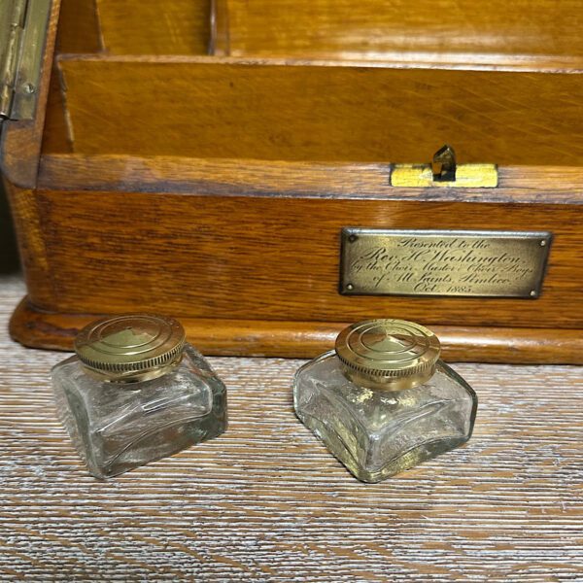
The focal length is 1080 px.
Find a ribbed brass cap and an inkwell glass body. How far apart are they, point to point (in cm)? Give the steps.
Ribbed brass cap: pixel (130, 347), depth ≈ 33.7 cm
Inkwell glass body: pixel (385, 399), depth ≈ 33.9 cm
Gap in the image plane ≈ 8.1 cm
Depth gap = 33.9 - 33.7 = 0.2 cm
Straight-line distance = √(gap in the image plane² + depth gap²) = √(8.1² + 0.2²) = 8.1 cm
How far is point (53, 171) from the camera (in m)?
0.38
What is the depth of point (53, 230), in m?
0.39
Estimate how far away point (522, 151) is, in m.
0.47
